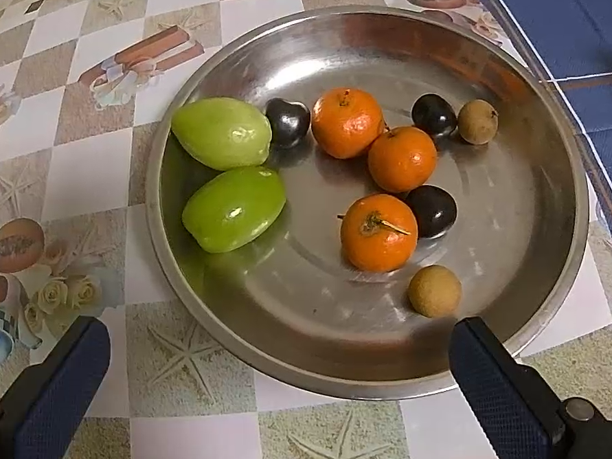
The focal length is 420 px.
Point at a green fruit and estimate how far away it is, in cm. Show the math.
Pixel: (234, 209)
Edges: (194, 238), (279, 175)
Span in the image = √((279 - 194)² + (238 - 175)²) = 106 px
True span ≈ 5.2 cm
Depth = focal length · true span / span in the image = 420 · 5.2 / 106 = 20.6 cm
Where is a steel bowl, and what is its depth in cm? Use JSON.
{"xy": [325, 326], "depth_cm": 19.5}
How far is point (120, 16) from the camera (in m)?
0.330
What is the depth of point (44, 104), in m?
0.293
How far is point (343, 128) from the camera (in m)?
0.212
